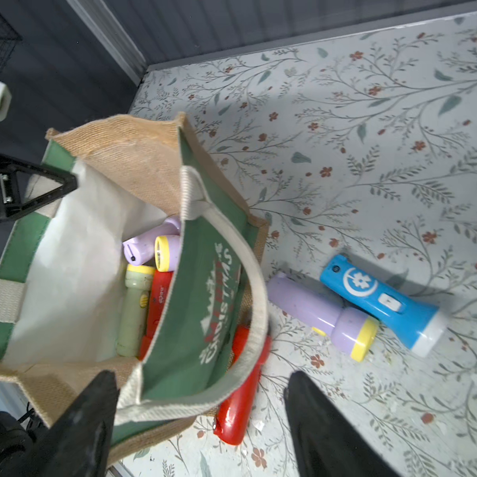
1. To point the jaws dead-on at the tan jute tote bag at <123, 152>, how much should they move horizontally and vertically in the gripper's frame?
left 3.4 in, then up 1.3 in
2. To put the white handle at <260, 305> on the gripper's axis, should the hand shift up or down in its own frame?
down
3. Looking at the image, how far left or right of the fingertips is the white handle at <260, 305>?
right 2.0 in
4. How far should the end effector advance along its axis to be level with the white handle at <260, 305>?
5.2 in
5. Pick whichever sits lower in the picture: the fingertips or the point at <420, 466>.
the point at <420, 466>
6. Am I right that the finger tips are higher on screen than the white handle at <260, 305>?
no
